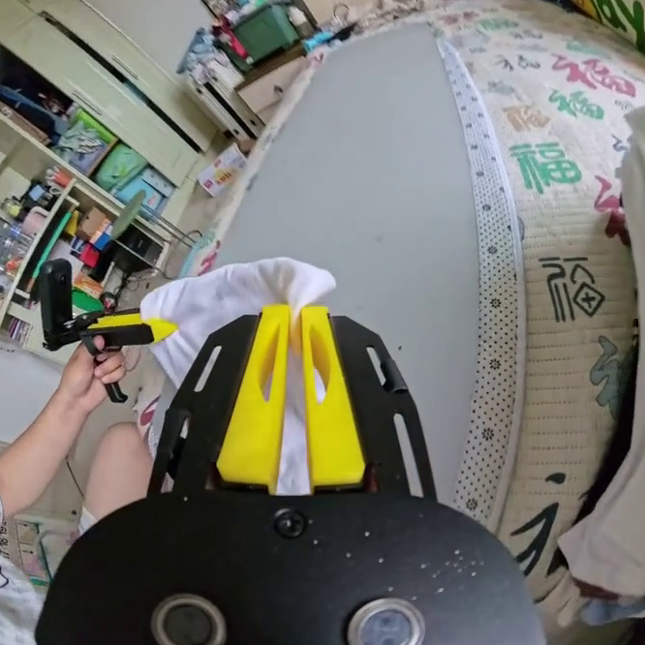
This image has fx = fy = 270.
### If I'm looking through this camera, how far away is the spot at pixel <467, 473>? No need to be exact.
About 21 cm.

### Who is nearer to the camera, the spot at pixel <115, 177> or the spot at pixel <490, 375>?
The spot at pixel <490, 375>.

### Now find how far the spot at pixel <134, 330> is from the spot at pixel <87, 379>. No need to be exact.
About 11 cm.

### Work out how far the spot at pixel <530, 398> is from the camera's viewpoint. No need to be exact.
About 22 cm.

